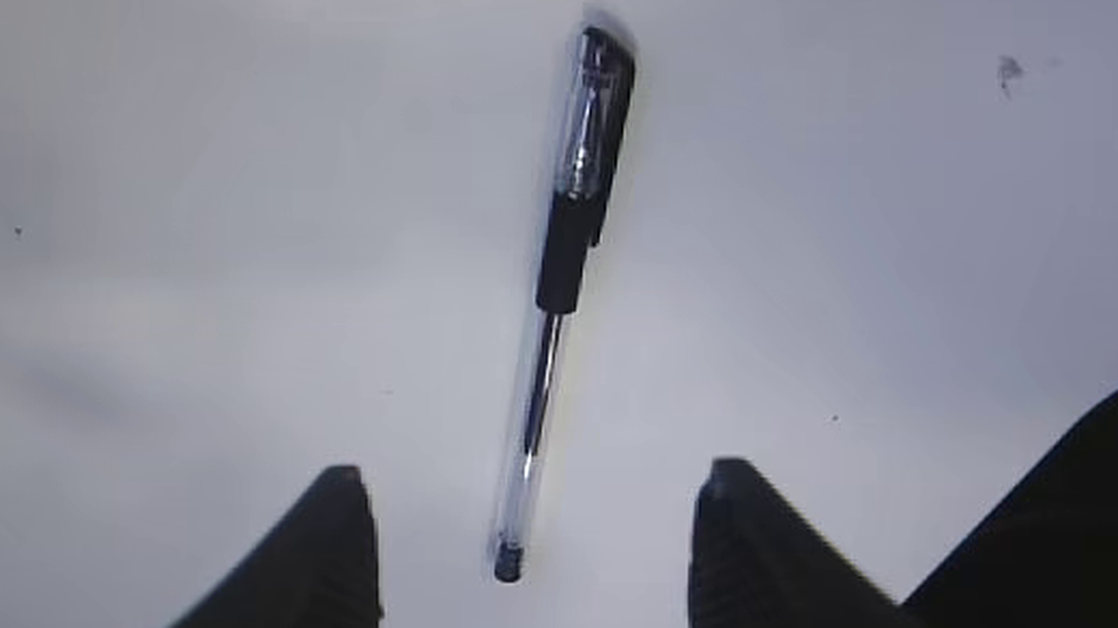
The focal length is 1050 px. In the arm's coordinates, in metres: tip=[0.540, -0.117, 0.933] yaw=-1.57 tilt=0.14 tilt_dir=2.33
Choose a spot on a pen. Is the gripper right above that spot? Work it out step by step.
Pen: at (605, 69)
Where the gripper would land: (574, 89)
Error right in the picture: about 0.007 m
Error up in the picture: about 0.005 m
Picture right, in the arm's axes = (cos(yaw), sin(yaw)) = (cos(-1.57), sin(-1.57)) = (0.001, -1.000)
Picture up, in the arm's axes = (-sin(yaw), cos(yaw)) = (1.000, 0.001)
Move = error right * picture right + error up * picture up = 0.007 * (0.001, -1.000) + 0.005 * (1.000, 0.001) = (0.005, -0.007) m
Target = tip + move = (0.540, -0.117) + (0.005, -0.007) = (0.545, -0.124) m
Length of the move = sqrt(0.005^2 + (-0.007)^2) = 0.009 m
Lined up (within 0.02 m)? 0.009 < 0.02, so yes
